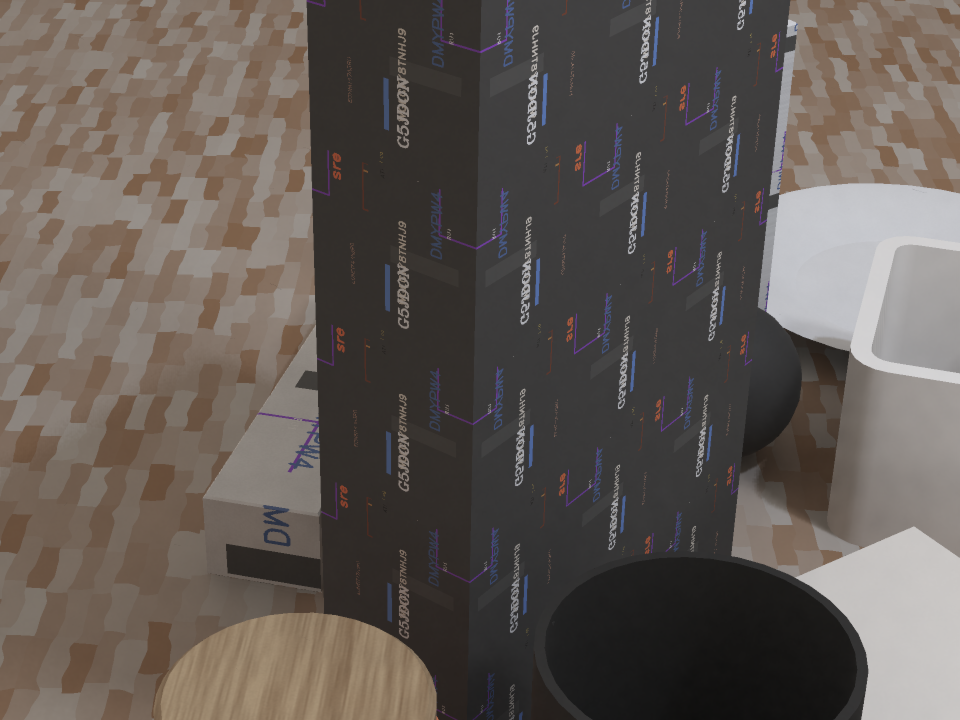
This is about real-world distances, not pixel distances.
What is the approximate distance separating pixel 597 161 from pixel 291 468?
0.737 ft

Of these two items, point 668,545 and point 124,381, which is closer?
point 668,545

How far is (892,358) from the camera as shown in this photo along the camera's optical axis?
818mm

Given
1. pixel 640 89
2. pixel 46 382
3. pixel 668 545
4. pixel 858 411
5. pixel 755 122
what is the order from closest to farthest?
pixel 640 89, pixel 755 122, pixel 668 545, pixel 858 411, pixel 46 382

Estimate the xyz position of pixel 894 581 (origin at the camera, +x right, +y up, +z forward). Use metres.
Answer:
(0.145, -0.078, 0.667)

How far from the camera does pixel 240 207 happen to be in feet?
3.241

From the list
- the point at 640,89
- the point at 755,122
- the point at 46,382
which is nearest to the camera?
the point at 640,89

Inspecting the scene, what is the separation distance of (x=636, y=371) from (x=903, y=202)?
1.360 ft

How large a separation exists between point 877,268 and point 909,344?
0.057 metres

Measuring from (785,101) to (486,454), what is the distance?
0.993 feet

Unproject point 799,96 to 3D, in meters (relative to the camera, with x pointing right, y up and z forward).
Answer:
(0.190, 0.156, 1.130)

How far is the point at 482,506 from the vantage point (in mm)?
554

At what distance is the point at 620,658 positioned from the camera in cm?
57.0

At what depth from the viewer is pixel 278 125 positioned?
1079 mm

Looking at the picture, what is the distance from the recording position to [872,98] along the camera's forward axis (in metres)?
1.129

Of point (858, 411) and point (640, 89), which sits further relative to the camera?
point (858, 411)

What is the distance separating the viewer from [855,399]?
71.5cm

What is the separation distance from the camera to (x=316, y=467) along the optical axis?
717 millimetres

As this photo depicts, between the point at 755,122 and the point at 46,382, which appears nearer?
the point at 755,122

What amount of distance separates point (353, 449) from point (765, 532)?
0.776 feet

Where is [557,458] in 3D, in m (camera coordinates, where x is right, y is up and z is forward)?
(0.024, -0.030, 0.582)

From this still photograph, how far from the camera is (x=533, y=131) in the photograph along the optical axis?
1.673ft

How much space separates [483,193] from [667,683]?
17.2 centimetres
